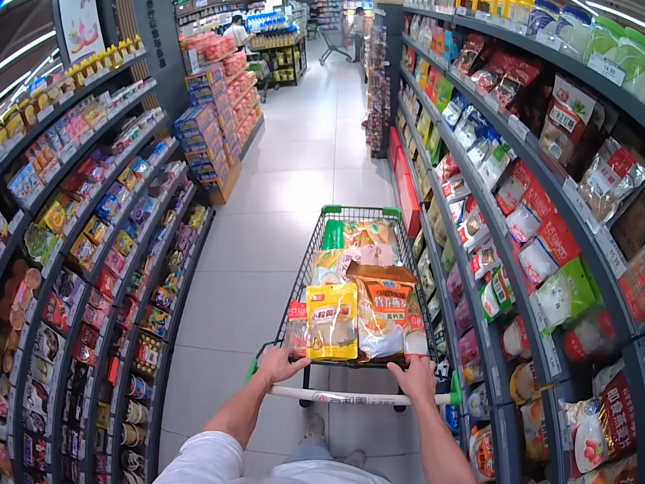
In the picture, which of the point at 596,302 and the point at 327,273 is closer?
the point at 596,302

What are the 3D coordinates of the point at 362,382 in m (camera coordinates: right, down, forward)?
(0.206, 0.761, 1.363)

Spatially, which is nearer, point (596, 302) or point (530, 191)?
point (596, 302)

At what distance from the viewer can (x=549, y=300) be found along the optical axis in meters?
0.485

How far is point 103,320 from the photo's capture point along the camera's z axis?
1.038 meters

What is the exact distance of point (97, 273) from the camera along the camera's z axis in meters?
1.071

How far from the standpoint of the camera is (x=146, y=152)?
1.583 metres

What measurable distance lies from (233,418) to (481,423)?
97.4 cm

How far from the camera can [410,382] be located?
541 millimetres

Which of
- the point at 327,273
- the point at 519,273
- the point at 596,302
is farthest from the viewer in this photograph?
the point at 327,273

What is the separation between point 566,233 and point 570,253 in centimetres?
5.1

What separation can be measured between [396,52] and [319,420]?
2749 millimetres

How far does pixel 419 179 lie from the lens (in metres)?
1.709

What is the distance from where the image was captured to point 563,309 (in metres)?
0.440

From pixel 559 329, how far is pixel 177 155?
95.57 inches

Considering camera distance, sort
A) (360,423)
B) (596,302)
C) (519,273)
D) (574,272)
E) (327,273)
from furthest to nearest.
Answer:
(360,423)
(327,273)
(519,273)
(574,272)
(596,302)

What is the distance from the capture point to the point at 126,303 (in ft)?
4.130

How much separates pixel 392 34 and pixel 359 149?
133.3cm

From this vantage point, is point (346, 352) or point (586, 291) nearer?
point (586, 291)

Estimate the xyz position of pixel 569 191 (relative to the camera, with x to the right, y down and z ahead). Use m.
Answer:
(0.506, -0.113, 0.398)

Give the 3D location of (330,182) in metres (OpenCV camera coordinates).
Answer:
(0.076, -0.574, 2.633)

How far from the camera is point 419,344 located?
73.2cm

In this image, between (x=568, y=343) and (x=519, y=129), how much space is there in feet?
1.837
